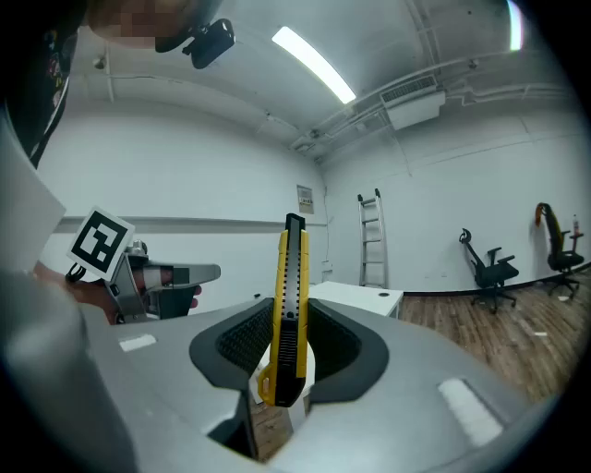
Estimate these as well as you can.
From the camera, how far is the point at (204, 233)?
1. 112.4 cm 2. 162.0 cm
2
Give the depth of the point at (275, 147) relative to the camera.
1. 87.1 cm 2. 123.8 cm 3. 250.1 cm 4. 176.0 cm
3
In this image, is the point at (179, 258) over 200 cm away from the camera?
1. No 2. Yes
1
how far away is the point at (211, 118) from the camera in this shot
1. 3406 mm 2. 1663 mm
2
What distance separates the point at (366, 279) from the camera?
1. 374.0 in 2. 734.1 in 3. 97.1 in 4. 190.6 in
3
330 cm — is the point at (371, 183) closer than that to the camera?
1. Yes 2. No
1
